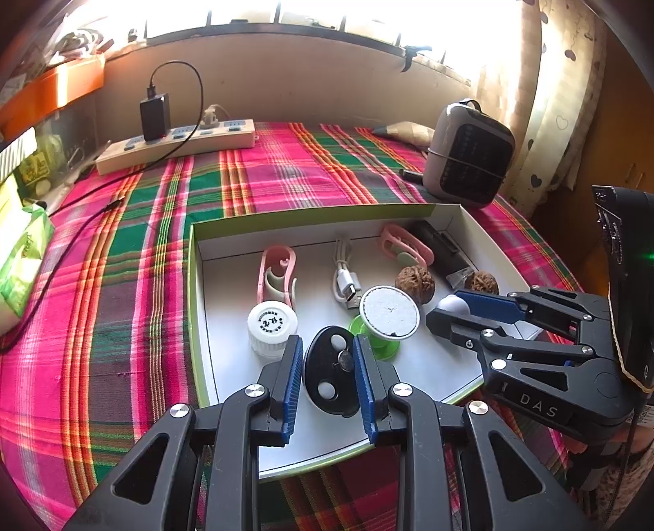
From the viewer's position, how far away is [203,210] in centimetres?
20.6

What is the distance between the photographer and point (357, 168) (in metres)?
0.31

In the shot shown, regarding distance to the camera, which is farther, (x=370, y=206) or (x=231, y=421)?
(x=370, y=206)

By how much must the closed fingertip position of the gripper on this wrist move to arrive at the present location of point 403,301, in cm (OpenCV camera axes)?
(4.2, -2.2, 0.3)

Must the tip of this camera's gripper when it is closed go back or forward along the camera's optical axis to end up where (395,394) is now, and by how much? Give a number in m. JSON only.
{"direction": "back", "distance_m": 0.056}

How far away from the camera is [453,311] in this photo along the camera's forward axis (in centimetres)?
15.1

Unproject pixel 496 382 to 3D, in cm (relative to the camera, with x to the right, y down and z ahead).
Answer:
(7.5, 4.6, 8.6)

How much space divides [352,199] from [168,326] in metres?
0.21

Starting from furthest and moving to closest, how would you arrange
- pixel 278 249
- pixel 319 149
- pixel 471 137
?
pixel 319 149
pixel 471 137
pixel 278 249

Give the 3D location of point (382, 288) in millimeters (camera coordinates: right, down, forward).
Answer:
(31, 6, 138)

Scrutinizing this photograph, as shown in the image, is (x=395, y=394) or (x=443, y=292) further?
(x=443, y=292)

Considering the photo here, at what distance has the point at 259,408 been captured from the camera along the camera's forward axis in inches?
2.81

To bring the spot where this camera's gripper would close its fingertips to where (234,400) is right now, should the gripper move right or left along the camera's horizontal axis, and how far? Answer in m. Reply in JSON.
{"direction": "left", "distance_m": 0.030}

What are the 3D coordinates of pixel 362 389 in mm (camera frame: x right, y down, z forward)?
(13, 41, 85)

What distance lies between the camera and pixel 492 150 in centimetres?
23.2

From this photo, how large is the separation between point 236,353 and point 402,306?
0.10m

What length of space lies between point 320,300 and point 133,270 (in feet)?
0.48

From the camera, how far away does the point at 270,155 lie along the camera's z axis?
0.30 m

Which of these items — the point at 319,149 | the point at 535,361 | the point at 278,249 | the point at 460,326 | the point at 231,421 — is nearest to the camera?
the point at 231,421

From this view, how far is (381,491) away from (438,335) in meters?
0.10

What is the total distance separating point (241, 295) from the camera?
0.16 metres

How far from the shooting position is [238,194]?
0.754ft

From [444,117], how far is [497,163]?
9.1 cm

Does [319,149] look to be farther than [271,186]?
Yes

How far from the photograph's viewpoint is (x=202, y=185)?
0.764ft

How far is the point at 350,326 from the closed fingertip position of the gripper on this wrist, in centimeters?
2.7

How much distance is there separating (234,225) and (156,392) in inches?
4.55
